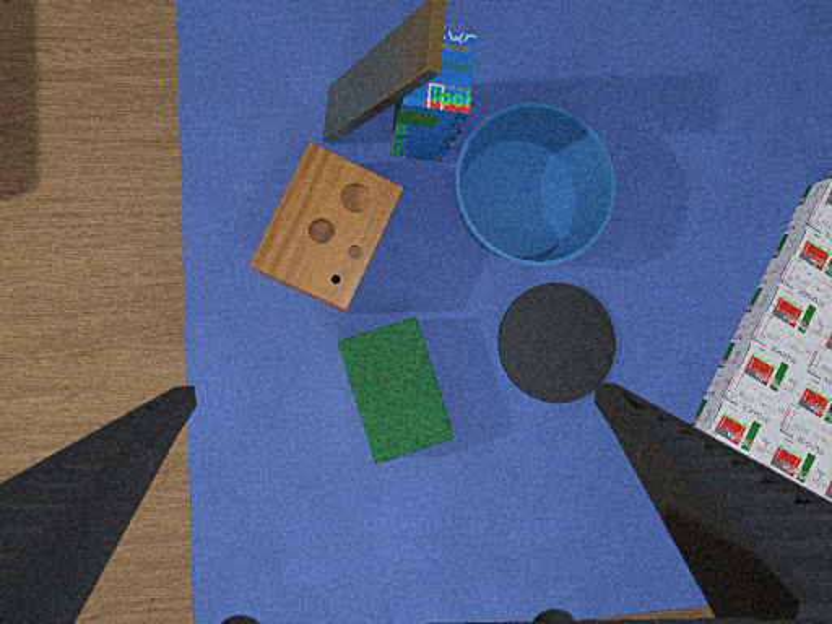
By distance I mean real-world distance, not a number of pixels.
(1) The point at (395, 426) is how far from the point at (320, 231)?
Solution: 14.4 cm
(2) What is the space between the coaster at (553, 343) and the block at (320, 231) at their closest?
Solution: 11.0 cm
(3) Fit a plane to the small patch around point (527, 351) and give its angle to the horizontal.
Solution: 0°
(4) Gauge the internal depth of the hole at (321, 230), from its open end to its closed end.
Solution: 1.3 cm
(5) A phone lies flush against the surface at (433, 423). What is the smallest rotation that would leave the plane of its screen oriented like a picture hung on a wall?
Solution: 90°
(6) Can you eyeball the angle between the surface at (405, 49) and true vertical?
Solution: 24°
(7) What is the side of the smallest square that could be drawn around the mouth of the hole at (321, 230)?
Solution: 1.7 cm
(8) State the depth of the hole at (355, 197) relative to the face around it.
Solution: 0.7 cm
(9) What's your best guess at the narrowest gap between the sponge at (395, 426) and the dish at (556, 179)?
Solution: 7.1 cm
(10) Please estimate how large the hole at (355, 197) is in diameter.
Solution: 2.0 cm
